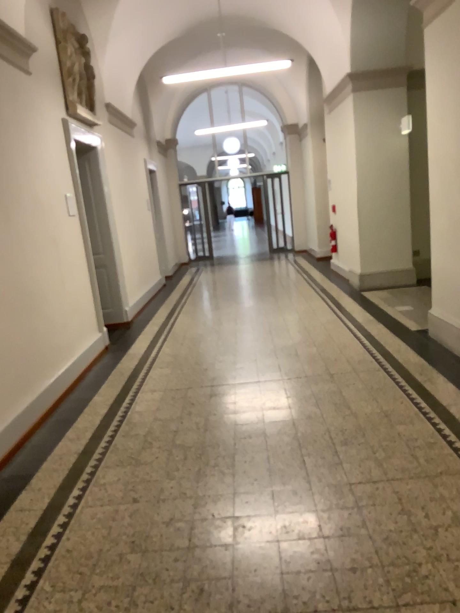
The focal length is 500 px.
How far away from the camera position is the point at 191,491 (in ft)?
8.81

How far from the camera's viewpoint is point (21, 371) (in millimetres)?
3697

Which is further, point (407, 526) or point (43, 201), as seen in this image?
point (43, 201)

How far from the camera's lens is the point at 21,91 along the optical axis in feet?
13.4

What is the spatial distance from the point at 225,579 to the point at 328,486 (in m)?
0.79

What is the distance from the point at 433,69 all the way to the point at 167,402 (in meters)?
3.47

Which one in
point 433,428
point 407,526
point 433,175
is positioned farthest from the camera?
point 433,175

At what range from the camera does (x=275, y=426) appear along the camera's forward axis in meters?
3.35

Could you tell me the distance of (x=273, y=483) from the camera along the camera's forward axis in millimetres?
2674

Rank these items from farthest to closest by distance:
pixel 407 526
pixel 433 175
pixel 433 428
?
pixel 433 175, pixel 433 428, pixel 407 526

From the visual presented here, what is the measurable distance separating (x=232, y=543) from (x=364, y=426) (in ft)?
4.31

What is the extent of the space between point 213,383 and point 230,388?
200 millimetres

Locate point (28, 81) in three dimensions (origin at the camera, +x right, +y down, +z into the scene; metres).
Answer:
(-1.70, -1.88, 4.24)

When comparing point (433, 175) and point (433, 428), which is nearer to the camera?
point (433, 428)

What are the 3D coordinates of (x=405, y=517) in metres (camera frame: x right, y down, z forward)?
(0.80, 0.97, 2.30)

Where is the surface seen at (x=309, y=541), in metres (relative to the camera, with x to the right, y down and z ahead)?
(0.34, 1.04, 2.20)

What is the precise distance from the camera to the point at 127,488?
2768 millimetres

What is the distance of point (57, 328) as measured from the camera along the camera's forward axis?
4426mm

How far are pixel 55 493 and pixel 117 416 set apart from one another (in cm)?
101

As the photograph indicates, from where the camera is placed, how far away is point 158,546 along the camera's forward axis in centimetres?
227

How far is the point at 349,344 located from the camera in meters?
4.86

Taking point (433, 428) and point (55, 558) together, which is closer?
point (55, 558)

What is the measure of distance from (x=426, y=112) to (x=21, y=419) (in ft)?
13.6
